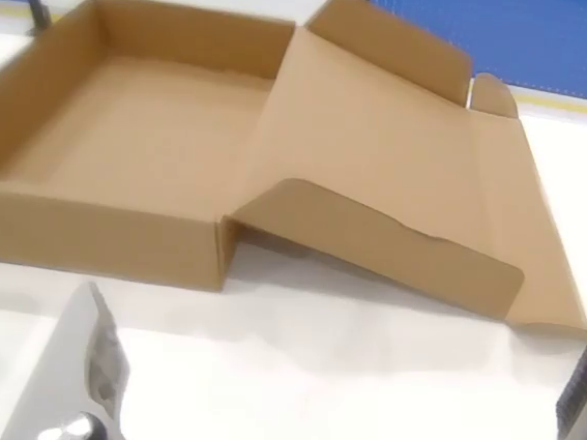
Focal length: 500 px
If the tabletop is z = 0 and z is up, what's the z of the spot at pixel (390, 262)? ~0.046 meters
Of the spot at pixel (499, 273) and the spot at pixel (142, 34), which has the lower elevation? The spot at pixel (142, 34)
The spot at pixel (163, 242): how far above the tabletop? ~0.042 meters
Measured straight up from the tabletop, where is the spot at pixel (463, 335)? ~0.000 meters
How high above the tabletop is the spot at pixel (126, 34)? ~0.028 meters
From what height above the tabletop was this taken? ~0.274 meters
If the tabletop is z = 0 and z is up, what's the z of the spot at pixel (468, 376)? ~0.000 meters
